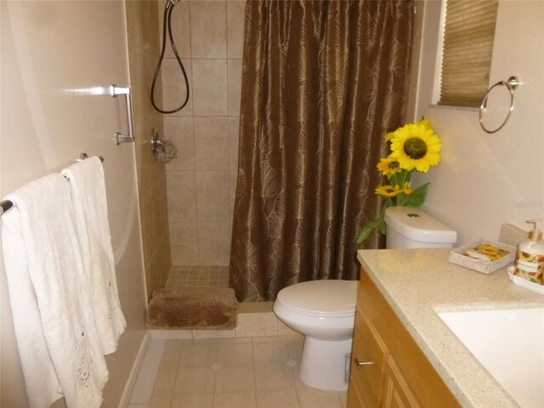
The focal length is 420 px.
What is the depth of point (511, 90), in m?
1.409
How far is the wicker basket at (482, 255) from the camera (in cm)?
127.7
